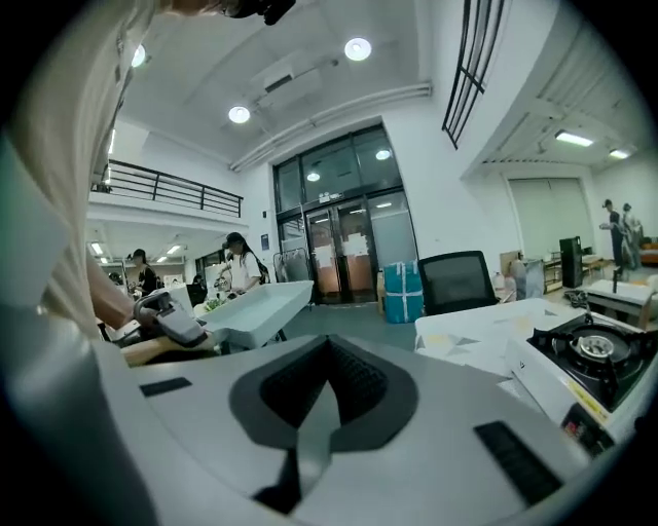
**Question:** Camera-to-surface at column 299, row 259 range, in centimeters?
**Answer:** Close to 388cm.

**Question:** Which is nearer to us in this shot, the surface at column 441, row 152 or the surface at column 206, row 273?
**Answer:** Looks like the surface at column 441, row 152.

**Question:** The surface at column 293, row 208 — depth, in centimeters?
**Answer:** The depth is 414cm.

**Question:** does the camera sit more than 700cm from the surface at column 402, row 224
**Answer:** No.

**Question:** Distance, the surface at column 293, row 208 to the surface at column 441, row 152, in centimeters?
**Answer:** The distance is about 388cm.

